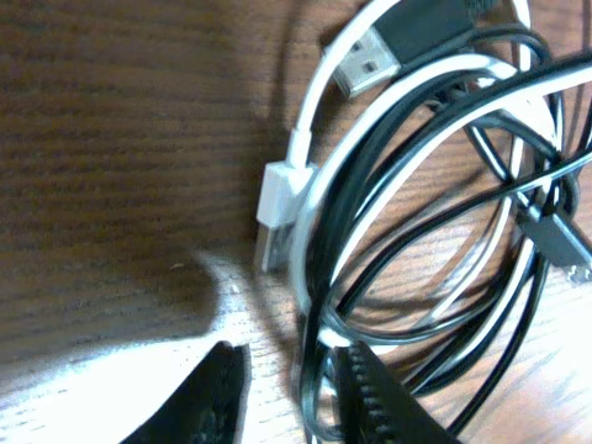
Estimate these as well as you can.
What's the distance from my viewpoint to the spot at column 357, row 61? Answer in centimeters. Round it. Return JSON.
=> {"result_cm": 10}
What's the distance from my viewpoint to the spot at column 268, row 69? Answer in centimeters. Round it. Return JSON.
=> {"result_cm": 9}
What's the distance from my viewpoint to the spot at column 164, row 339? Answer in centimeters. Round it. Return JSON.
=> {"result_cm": 10}
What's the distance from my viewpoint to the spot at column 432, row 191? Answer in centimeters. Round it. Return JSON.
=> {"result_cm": 13}
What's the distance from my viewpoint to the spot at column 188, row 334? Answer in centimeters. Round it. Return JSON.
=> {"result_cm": 10}
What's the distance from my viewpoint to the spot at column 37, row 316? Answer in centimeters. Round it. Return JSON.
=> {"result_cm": 8}
